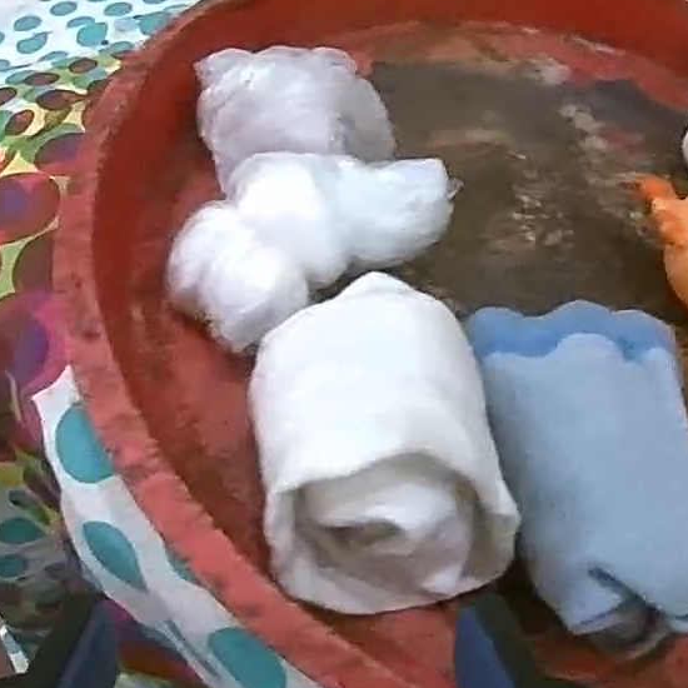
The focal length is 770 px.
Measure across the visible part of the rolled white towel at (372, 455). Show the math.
Actual size ≈ 7.1 cm
Edges: (331, 299), (412, 606)
Apparent size = sqrt((412 - 331)^2 + (606 - 299)^2) = 318 px
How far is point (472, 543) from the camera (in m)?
0.159
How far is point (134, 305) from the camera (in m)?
0.215
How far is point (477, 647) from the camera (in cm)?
10.4
